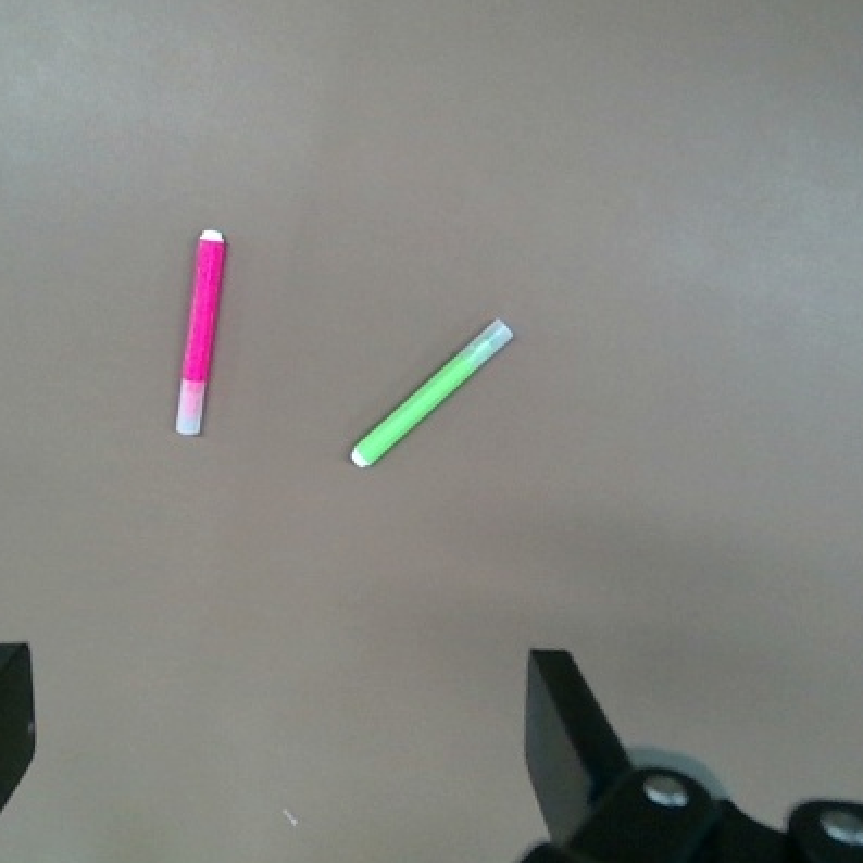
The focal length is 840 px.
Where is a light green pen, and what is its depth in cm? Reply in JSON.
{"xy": [496, 338], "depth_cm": 54.5}
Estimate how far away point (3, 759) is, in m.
0.14
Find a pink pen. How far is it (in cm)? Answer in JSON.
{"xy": [211, 242], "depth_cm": 53.6}
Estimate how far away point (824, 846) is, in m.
0.09
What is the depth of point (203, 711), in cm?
58.8
